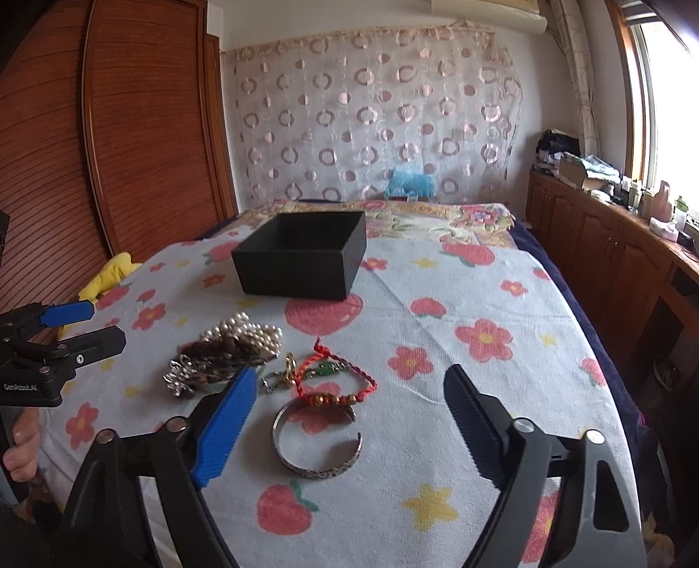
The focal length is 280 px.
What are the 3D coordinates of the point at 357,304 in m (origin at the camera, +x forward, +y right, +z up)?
(0.280, 0.008, -0.021)

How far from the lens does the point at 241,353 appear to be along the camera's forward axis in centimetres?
19.7

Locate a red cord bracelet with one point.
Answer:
(338, 380)

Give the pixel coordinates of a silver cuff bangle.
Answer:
(318,443)

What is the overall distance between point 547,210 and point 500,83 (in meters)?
1.012

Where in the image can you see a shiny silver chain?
(179,380)

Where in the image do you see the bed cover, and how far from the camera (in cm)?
(442,308), 26.5 cm

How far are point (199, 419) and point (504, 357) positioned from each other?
222 mm

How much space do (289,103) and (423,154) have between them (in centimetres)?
112.3

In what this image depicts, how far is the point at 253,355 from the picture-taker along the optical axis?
0.202m

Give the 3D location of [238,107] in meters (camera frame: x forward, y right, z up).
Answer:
(1.862, -0.933, 1.507)

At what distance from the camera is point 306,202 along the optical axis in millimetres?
1550

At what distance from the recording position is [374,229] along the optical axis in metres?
1.209

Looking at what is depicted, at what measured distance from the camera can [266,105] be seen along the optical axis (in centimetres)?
184.6

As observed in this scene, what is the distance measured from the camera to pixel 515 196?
1.848m

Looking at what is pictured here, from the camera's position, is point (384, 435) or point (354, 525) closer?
point (354, 525)

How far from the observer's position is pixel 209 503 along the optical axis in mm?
113

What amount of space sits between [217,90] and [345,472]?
2615 mm

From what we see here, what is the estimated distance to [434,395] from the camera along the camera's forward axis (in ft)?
0.592

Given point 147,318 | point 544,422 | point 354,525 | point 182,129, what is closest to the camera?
point 354,525

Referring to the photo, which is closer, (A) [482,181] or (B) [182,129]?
(B) [182,129]
